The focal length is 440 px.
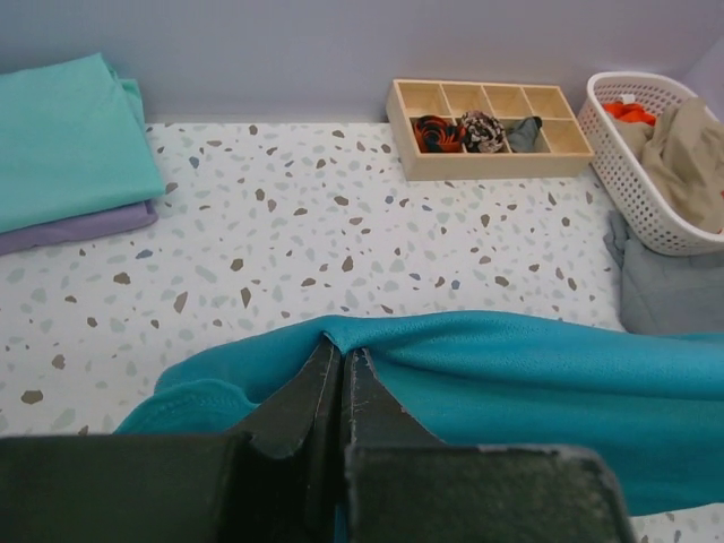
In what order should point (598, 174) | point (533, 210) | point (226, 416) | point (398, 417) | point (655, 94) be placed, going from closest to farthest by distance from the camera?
1. point (398, 417)
2. point (226, 416)
3. point (533, 210)
4. point (598, 174)
5. point (655, 94)

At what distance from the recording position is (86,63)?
1.772 ft

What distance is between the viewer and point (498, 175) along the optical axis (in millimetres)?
700

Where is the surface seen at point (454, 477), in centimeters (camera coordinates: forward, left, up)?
(3.2, -0.6, -1.5)

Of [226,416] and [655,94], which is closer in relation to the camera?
[226,416]

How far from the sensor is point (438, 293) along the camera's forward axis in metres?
0.59

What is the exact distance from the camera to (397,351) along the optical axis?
0.463 ft

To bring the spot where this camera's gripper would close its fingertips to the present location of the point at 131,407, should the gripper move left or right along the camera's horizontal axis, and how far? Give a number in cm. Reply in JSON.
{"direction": "left", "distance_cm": 23.7}

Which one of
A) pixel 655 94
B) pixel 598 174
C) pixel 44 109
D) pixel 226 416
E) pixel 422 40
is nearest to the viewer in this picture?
pixel 226 416

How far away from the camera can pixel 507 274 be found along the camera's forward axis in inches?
24.59

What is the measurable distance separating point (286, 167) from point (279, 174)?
0.02 meters

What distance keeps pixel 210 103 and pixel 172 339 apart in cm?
36.8

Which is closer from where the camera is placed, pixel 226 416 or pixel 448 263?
pixel 226 416

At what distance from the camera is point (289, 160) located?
639 millimetres

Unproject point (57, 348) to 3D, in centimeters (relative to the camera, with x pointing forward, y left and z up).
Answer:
(46.2, 33.1, -7.8)

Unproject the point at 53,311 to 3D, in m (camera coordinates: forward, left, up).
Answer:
(0.478, 0.346, -0.040)

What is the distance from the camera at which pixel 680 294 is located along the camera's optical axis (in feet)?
2.09

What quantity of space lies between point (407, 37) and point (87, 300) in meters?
0.54

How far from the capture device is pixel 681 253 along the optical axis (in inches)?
26.20

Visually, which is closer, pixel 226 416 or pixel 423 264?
pixel 226 416

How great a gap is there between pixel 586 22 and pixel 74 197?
29.52 inches

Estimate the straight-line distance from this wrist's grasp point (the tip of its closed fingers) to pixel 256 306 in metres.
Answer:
0.40

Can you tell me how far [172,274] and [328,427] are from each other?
19.69 inches

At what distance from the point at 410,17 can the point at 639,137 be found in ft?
1.41

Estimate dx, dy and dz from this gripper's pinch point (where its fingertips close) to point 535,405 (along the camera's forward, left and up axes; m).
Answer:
(0.004, -0.066, -0.021)

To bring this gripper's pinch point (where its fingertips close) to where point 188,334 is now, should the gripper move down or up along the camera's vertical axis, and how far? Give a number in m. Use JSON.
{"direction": "down", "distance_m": 0.042}

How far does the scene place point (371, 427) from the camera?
77 millimetres
